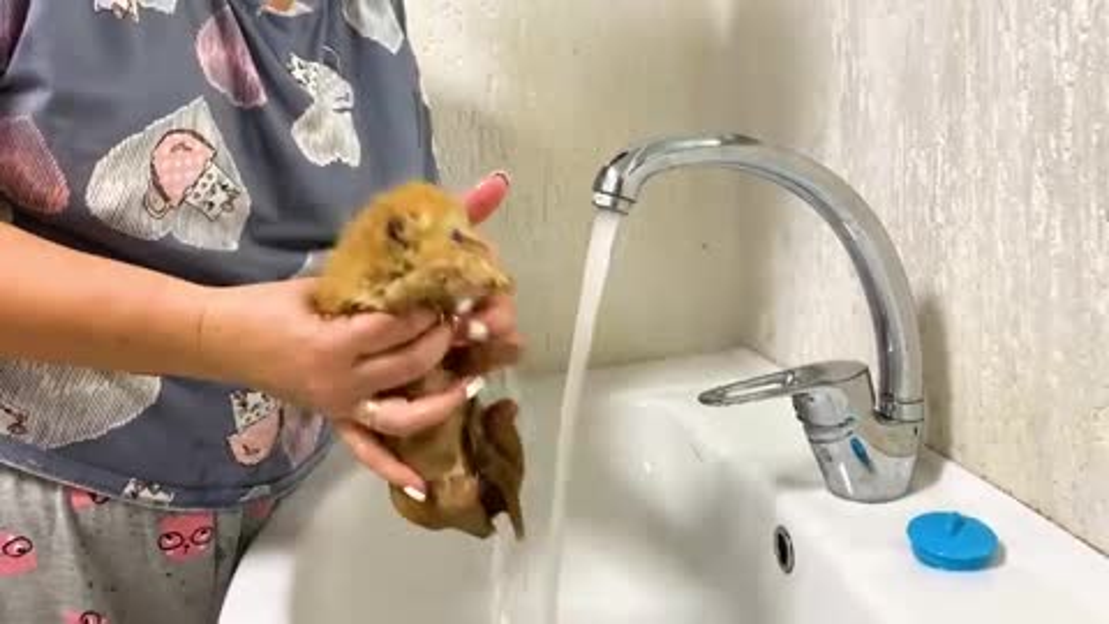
how big is the blue drain stopper at <953, 541> lengthwise Answer: approximately 0.046 meters
How much does the wet kitten at <449, 285> measure along its longest side? Answer: approximately 0.155 meters
Report the depth value at the blue drain stopper at <953, 541>. Answer: approximately 1.107 meters
For the log: distance between the curved faucet spout at <832, 211> and the blue drain stopper at <953, 541>? Answer: approximately 0.187 meters
